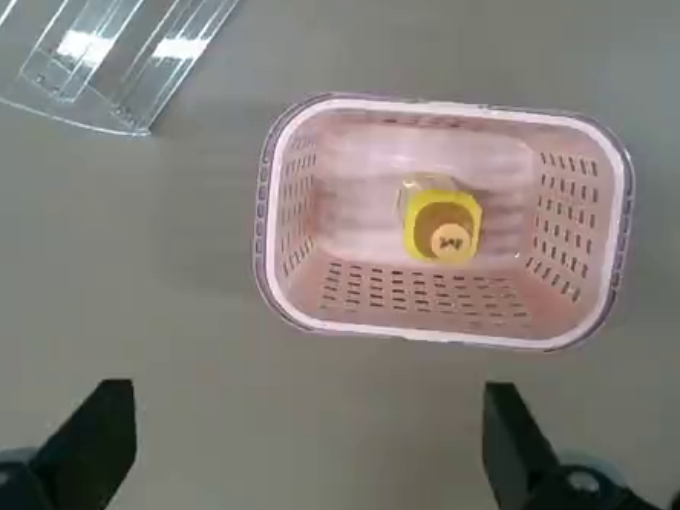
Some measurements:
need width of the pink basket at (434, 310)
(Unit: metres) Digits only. 0.199
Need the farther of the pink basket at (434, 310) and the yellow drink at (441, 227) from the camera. pink basket
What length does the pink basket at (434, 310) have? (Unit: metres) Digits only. 0.300
